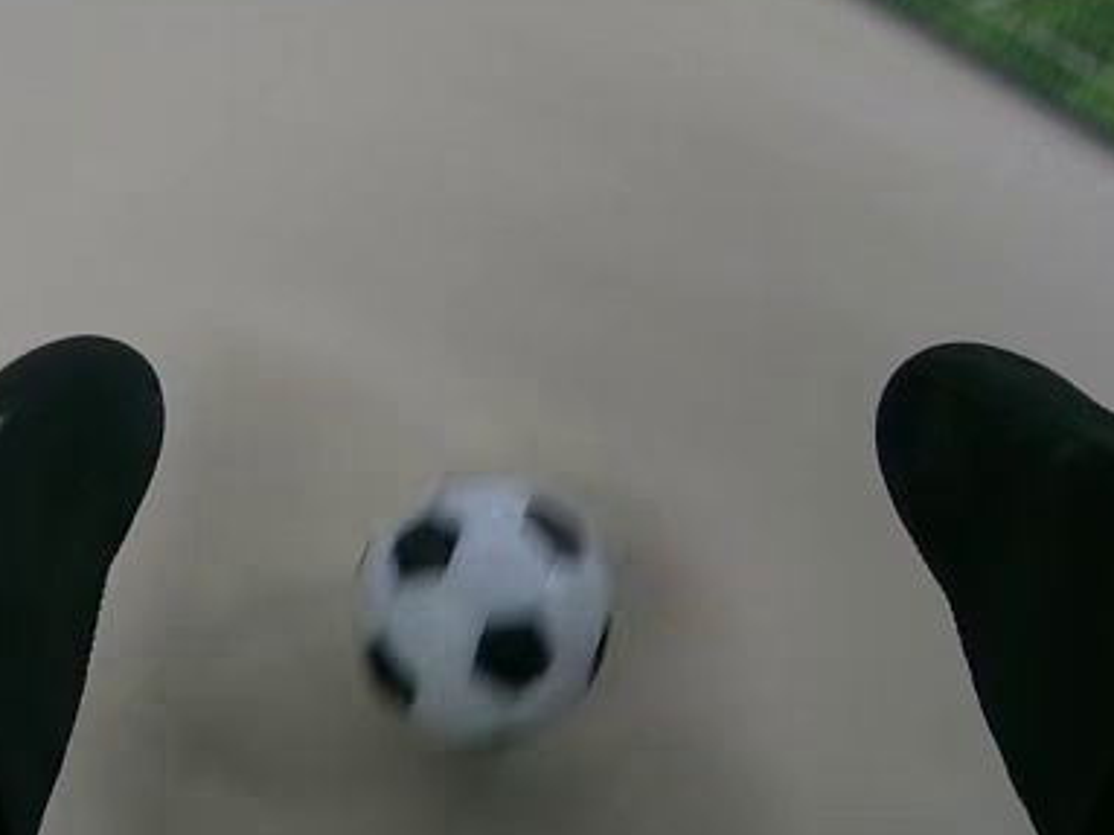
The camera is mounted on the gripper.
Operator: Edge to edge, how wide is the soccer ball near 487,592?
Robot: 2.1cm wide.
